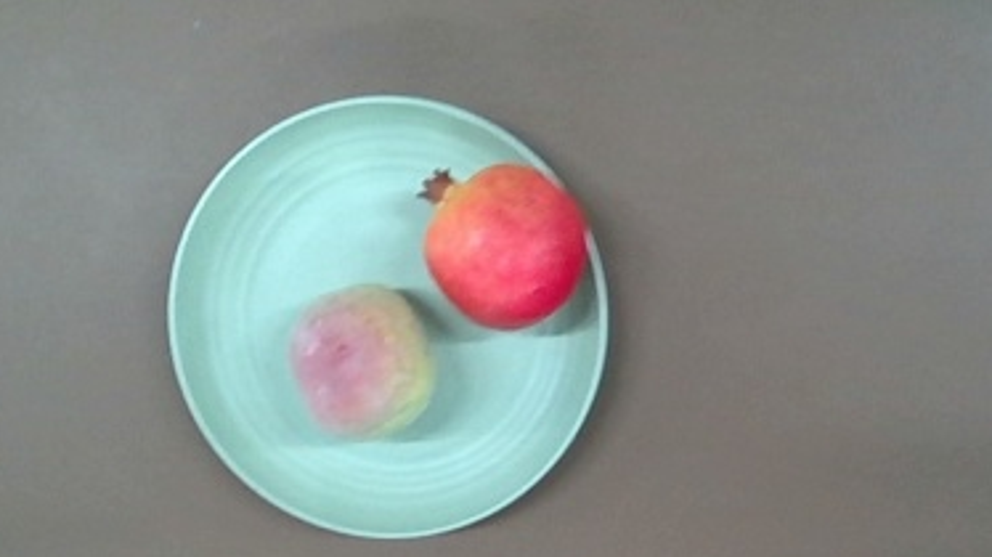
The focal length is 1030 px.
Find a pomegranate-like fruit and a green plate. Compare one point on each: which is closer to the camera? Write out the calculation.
Pomegranate-like fruit: at (505, 234), depth ≈ 46.7 cm
Green plate: at (316, 210), depth ≈ 54.2 cm
Depths: 46.7 < 54.2
Closer to the camera: pomegranate-like fruit
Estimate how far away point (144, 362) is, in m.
0.569
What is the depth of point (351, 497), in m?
0.560
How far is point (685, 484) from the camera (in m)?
0.558
